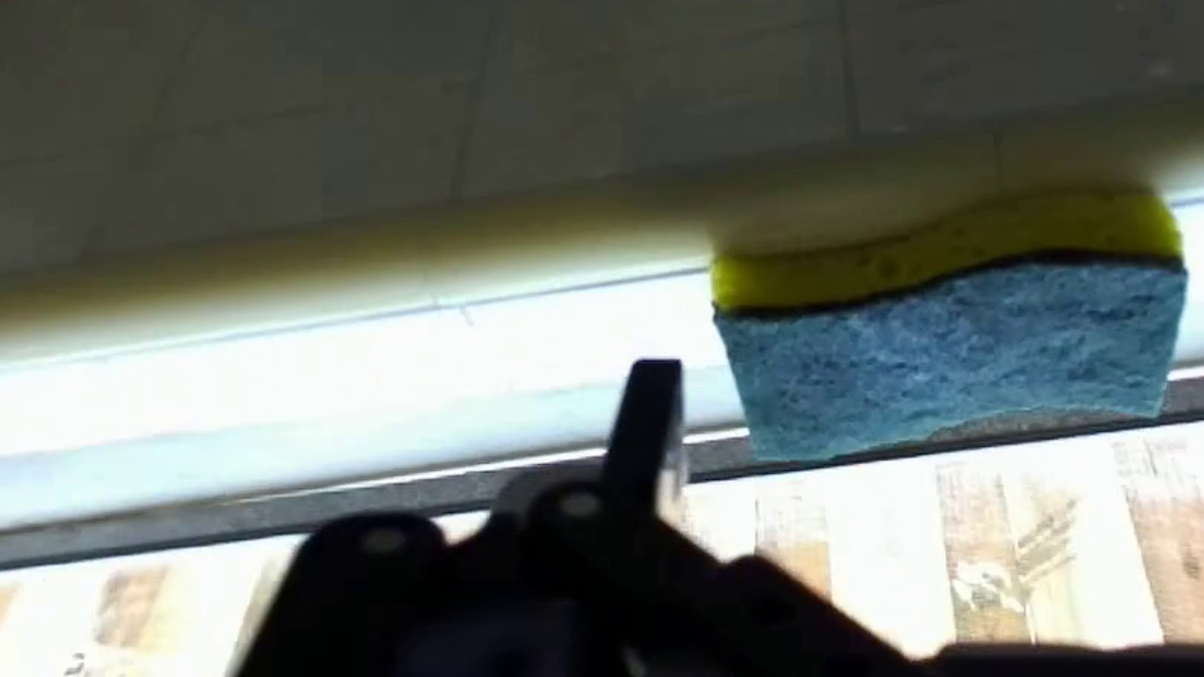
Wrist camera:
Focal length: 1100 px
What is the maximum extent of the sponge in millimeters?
Roughly 112 mm at its longest.
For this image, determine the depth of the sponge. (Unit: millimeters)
Somewhere near 275 mm.
